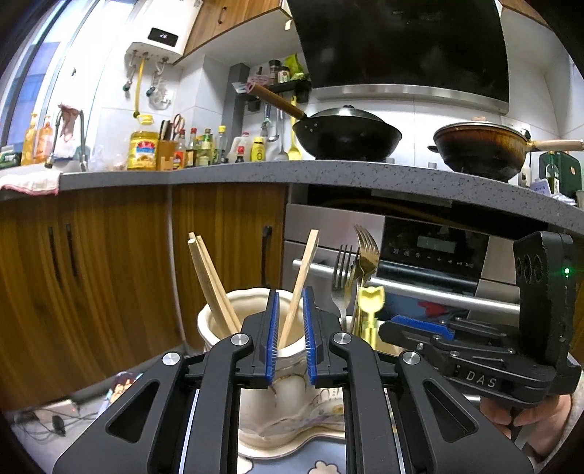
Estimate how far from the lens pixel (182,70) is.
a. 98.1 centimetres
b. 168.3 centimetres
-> a.
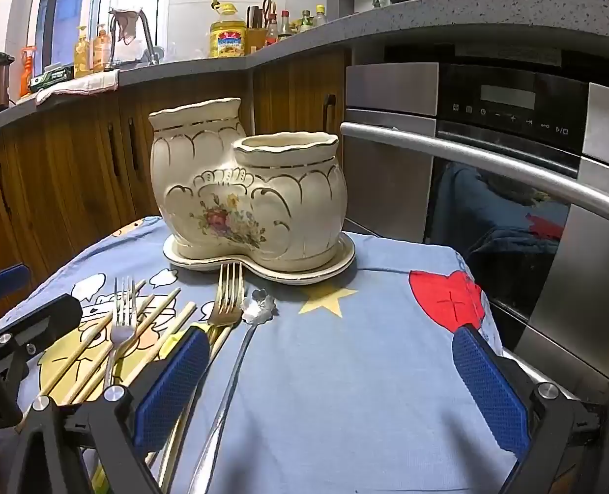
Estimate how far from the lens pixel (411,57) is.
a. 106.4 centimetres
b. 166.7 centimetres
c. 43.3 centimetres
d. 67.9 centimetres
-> c.
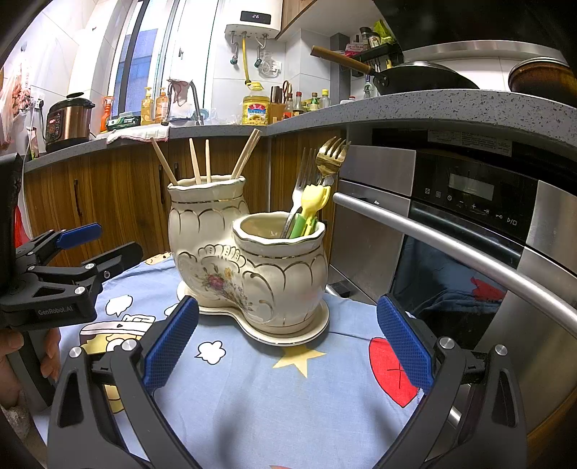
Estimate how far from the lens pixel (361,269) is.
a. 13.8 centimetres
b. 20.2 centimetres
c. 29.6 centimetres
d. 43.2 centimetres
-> d.
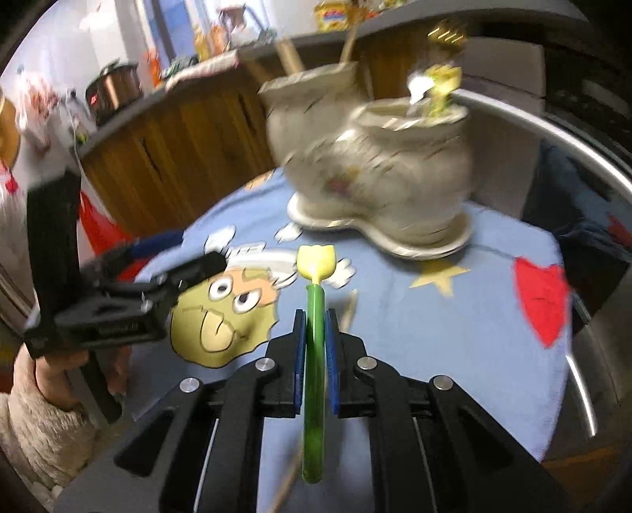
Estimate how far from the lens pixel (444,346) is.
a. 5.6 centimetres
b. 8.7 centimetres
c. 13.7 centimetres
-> c.
